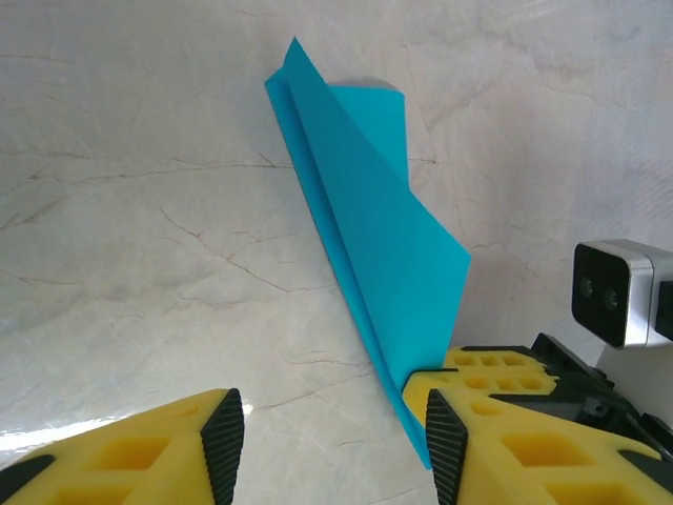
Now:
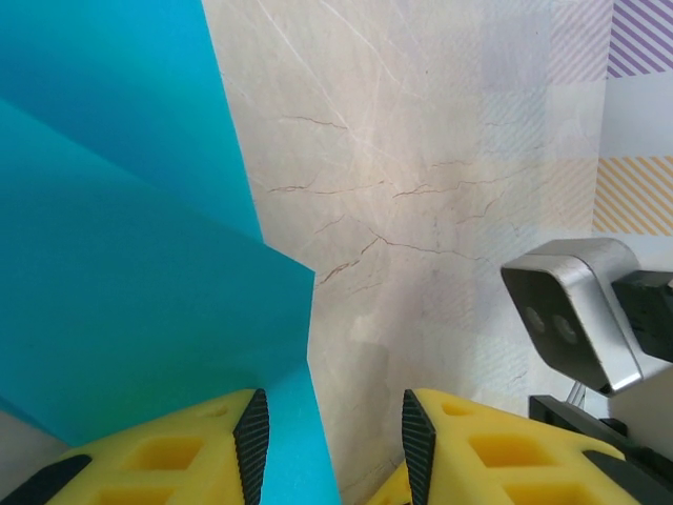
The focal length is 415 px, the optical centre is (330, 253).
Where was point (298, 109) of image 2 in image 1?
[481, 171]
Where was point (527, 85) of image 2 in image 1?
[600, 198]
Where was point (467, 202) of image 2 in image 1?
[548, 250]
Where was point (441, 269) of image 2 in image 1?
[526, 280]
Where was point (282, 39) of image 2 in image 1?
[483, 143]
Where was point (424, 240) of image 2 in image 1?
[520, 257]
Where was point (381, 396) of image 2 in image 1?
[482, 328]
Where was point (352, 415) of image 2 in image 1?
[468, 326]
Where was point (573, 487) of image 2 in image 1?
on the gripper
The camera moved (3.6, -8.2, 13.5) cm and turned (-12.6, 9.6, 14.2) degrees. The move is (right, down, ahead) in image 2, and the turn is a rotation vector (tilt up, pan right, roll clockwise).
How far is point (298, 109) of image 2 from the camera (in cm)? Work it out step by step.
Same point in image 1: (481, 171)
Lens distortion: small
Without the rotation = (481, 171) rotated by (12.6, -9.6, -14.2) degrees = (379, 48)
Disparity in x = 379 - 298 = 81 px
Pixels from centre = 379 - 330 = 49 px
Depth = (focal length * move right - pixels from centre * move ahead) / disparity = (415 * 3.6 - 49 * 13.5) / 81 = (1494 - 661.5) / 81 = 832.5 / 81 = 10.3 cm
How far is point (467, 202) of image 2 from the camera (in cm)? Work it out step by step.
Same point in image 1: (548, 250)
Lens distortion: small
Without the rotation = (548, 250) rotated by (12.6, -9.6, -14.2) degrees = (455, 117)
Disparity in y = 117 - 202 = -85 px
Pixels from centre = 117 - 253 = -136 px
Depth = (focal length * move down - pixels from centre * move ahead) / disparity = (415 * (-8.2) - (-136) * 13.5) / (-85) = (-3403 - (-1836)) / (-85) = -1567 / (-85) = 18.4 cm
